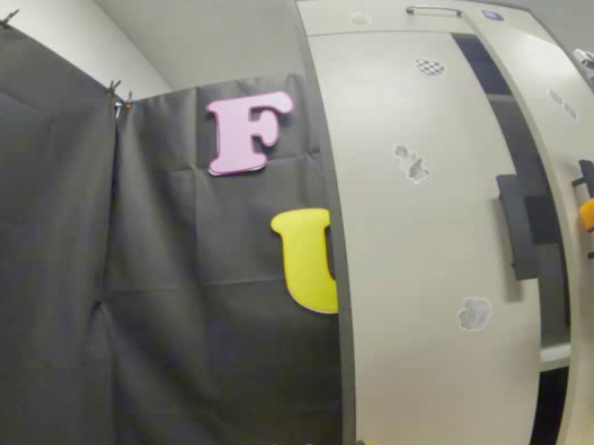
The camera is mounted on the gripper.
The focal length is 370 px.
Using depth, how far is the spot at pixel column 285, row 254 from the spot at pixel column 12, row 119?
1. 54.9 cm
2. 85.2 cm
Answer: 2
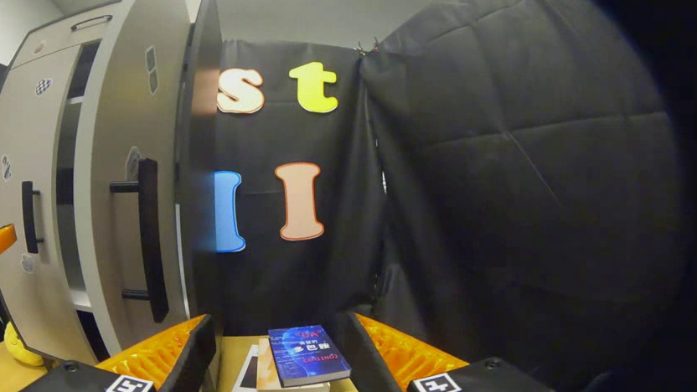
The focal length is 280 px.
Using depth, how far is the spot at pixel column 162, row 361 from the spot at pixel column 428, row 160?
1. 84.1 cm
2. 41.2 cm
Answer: 1
